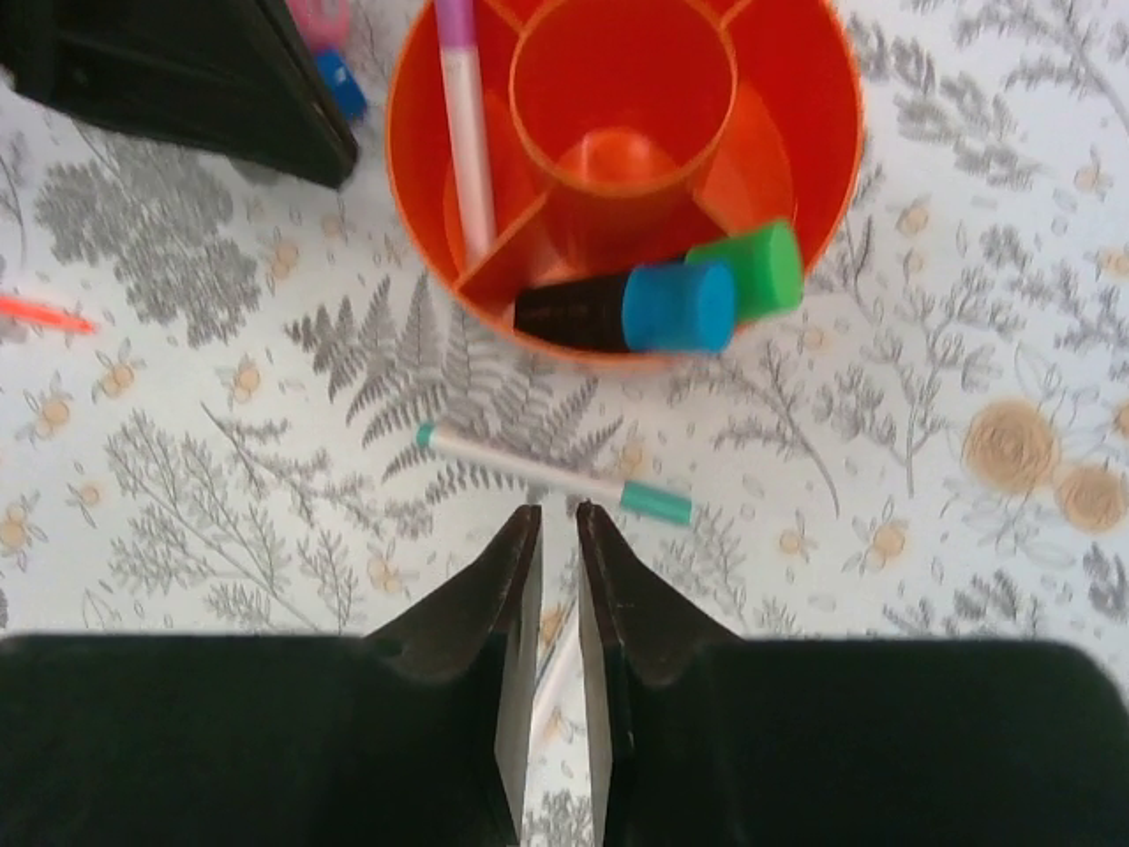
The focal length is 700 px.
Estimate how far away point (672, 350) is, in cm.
20.3
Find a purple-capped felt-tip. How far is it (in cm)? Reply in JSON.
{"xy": [463, 124], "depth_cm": 22.8}
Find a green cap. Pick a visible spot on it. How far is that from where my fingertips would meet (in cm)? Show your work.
Where the fingertips would meet: pixel (558, 520), depth ≈ 14.9 cm
Green cap: pixel (759, 265), depth ≈ 19.1 cm
Forward = object depth - fingertip depth = 19.1 - 14.9 = 4.2 cm
Right of the fingertips ≈ 5.5 cm
Down from the fingertips ≈ -6.5 cm
Total distance = √(forward² + right² + down²) = √(4.2² + 5.5² + (-6.5)²) = 9.5 cm
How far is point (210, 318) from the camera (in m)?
0.318
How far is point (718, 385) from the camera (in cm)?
30.5
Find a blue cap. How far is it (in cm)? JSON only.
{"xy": [680, 306], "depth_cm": 19.3}
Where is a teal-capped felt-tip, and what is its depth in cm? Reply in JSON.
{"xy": [549, 470], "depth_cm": 29.8}
